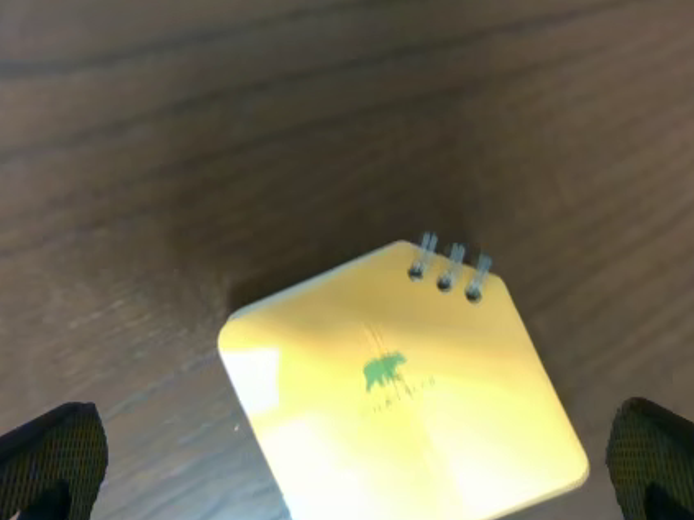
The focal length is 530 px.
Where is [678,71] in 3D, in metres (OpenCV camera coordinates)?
(0.110, -0.062, 0.172)

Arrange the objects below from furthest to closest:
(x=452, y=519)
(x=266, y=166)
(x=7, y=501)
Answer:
(x=266, y=166) → (x=452, y=519) → (x=7, y=501)

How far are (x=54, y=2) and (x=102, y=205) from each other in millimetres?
66

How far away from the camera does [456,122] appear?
0.168 m

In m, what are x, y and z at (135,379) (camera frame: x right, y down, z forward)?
(-0.063, 0.036, 0.161)

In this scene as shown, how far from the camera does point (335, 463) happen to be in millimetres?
144

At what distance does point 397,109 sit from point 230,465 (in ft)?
0.396

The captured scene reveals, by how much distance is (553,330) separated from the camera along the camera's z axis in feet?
0.546

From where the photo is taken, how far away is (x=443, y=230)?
0.167m

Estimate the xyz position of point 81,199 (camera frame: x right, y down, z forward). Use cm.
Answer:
(-8.1, -1.9, 16.3)

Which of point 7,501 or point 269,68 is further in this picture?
point 269,68

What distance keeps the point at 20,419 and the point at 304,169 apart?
113mm

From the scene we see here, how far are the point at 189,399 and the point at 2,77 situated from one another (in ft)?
0.377

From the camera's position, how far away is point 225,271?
164 mm

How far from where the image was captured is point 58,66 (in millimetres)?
164

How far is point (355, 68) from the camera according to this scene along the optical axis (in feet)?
0.550

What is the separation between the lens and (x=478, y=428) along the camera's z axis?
14.5cm

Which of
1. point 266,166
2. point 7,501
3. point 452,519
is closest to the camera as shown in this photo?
point 7,501

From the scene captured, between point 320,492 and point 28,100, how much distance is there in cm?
14.6

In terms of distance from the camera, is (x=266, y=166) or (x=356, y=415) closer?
(x=356, y=415)

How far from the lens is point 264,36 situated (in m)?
0.167

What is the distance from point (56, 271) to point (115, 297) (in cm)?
2.0

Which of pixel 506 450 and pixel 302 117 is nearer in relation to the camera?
pixel 506 450
